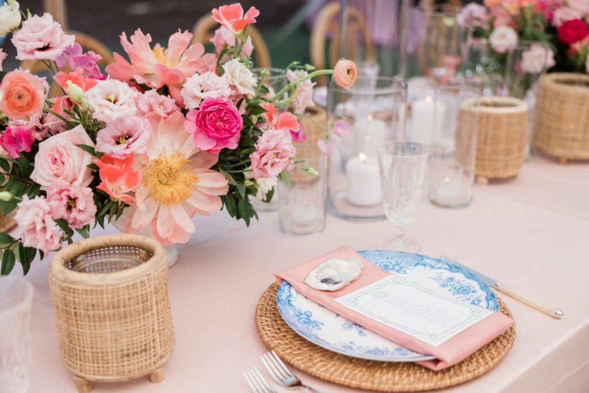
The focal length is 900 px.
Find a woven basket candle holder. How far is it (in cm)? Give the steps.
Location: (500, 138)
Endpoints: (494, 178), (506, 97)
Size in pixels = sqrt((506 - 494)**2 + (178 - 97)**2) = 82 px
True size ~ 15.0 cm
Distance = focal length * true size / size in pixels = 900 * 15.0 / 82 = 164.6 cm
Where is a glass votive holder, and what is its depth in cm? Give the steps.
Location: (362, 142)
Endpoints: (348, 218), (375, 77)
Size in pixels = sqrt((375 - 348)**2 + (218 - 77)**2) = 144 px
True size ~ 25.8 cm
Distance = focal length * true size / size in pixels = 900 * 25.8 / 144 = 161.2 cm
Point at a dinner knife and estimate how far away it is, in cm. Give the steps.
Location: (509, 290)
Endpoints: (440, 256), (561, 316)
Size in pixels = sqrt((561 - 440)**2 + (316 - 256)**2) = 135 px
True size ~ 18.2 cm
Distance = focal length * true size / size in pixels = 900 * 18.2 / 135 = 121.3 cm
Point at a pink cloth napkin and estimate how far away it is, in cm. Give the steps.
Location: (397, 337)
Endpoints: (275, 273), (479, 347)
Size in pixels = sqrt((479 - 275)**2 + (347 - 273)**2) = 217 px
True size ~ 25.9 cm
Distance = focal length * true size / size in pixels = 900 * 25.9 / 217 = 107.4 cm
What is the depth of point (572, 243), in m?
1.401
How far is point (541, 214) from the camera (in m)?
1.525
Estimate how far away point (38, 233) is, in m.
1.058
